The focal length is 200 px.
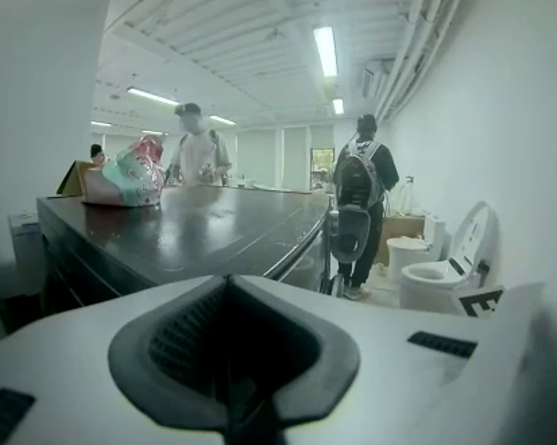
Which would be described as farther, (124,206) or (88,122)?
(88,122)

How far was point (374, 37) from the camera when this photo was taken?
1949 millimetres

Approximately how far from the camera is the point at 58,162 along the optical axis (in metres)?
0.815

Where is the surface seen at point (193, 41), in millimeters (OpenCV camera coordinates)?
(-1032, -2449, 1894)

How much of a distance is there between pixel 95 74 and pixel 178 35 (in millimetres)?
1641

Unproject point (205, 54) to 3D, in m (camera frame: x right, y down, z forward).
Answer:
(-0.990, -2.540, 2.279)

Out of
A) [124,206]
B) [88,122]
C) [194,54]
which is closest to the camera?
[124,206]

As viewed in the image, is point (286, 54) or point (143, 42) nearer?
point (143, 42)

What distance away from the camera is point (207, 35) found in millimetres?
1827

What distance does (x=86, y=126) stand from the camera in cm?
91.9

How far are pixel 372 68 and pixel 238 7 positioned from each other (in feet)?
7.893

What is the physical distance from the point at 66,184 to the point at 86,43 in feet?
3.540

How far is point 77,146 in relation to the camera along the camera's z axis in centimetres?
90.6

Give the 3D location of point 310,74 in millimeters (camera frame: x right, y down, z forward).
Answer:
(723, -2595, 3139)

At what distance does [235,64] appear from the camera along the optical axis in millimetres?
2682

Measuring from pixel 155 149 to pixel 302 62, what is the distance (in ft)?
11.179

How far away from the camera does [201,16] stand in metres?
1.445

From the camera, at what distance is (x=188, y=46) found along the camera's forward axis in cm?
199.4

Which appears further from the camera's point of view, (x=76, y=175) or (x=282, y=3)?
(x=282, y=3)

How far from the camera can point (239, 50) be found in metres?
2.282

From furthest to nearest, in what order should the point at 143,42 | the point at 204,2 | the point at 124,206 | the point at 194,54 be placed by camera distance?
the point at 194,54, the point at 143,42, the point at 204,2, the point at 124,206

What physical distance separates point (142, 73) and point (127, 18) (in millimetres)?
1706

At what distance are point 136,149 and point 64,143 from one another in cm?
124.5
